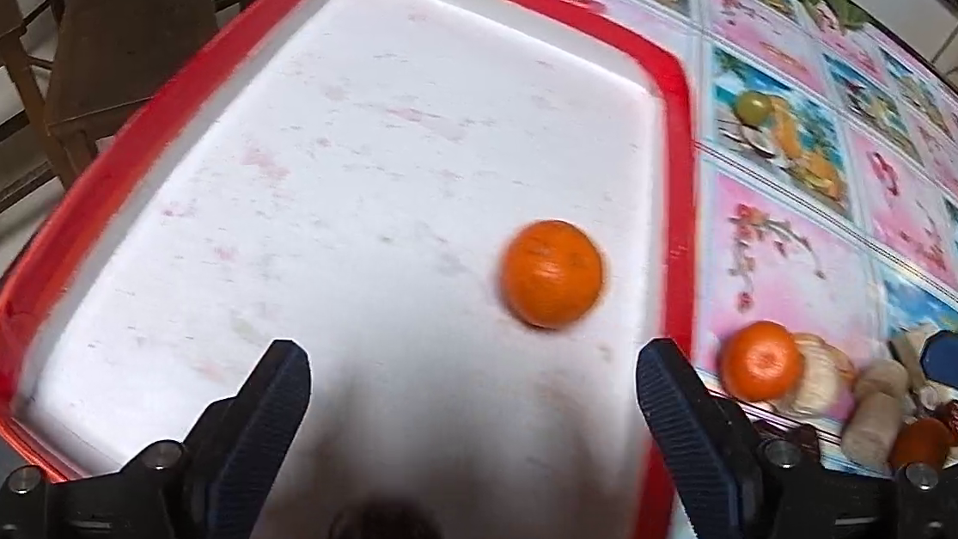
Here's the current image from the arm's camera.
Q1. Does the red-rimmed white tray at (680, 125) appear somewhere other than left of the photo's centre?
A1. Yes

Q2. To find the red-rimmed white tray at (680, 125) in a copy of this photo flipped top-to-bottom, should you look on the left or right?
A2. Right

